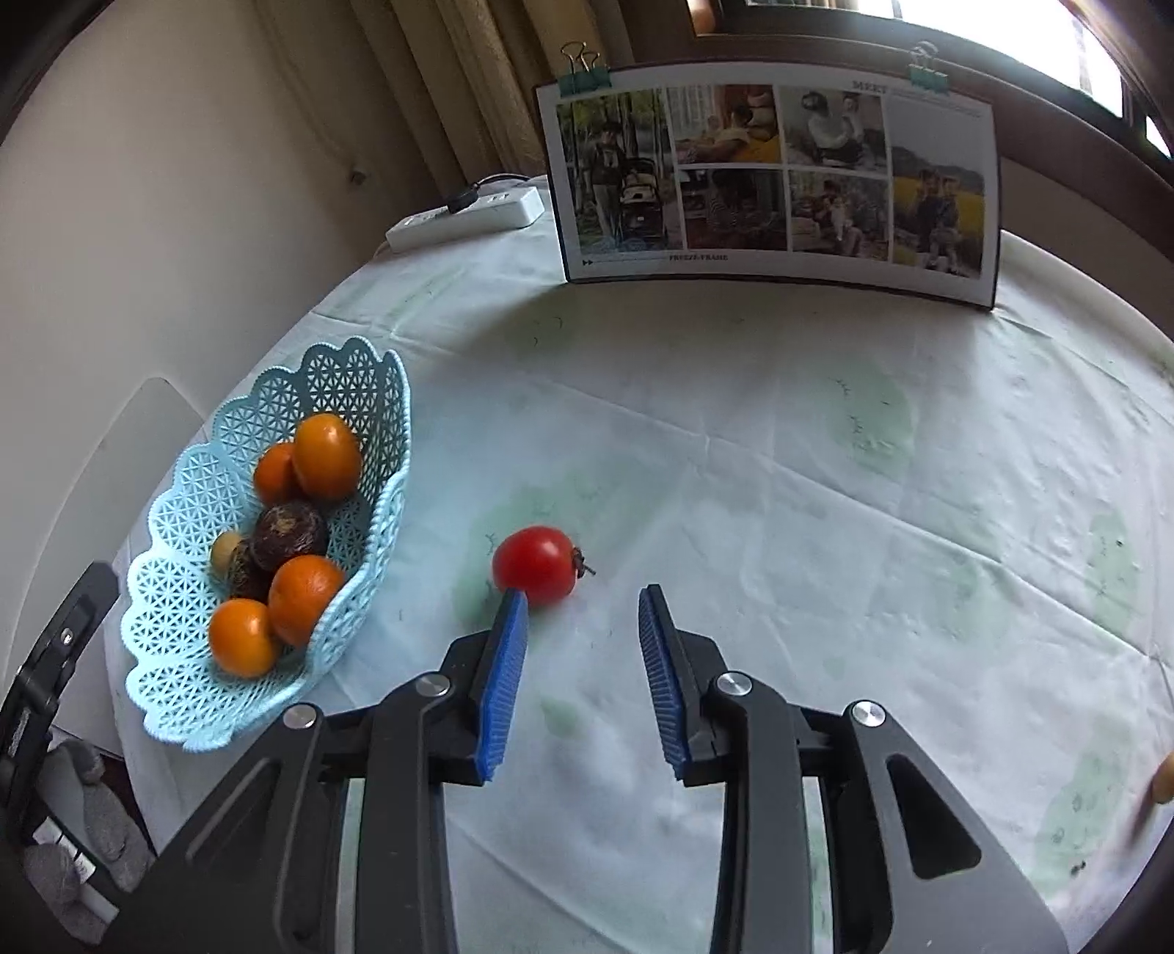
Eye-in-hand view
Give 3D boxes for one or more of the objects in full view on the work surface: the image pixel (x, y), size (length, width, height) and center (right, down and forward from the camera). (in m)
1. red tomato: [542, 563], [0.030, 0.021, 0.024], [-0.016, 0.033, 0.151] m

